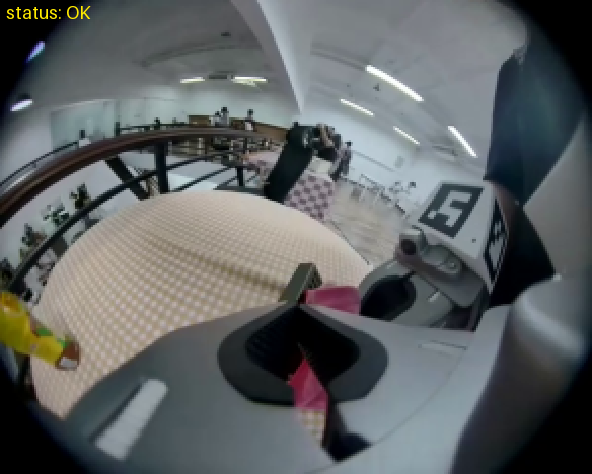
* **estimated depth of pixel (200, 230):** 353 millimeters
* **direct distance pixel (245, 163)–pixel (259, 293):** 1356 millimeters
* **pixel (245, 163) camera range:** 1265 millimeters
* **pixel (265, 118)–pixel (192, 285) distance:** 6915 millimeters
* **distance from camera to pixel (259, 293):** 275 millimeters
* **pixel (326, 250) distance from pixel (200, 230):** 393 millimeters
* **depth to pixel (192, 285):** 237 millimeters
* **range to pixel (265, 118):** 4906 millimeters
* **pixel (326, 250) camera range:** 449 millimeters
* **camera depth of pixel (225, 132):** 1061 millimeters
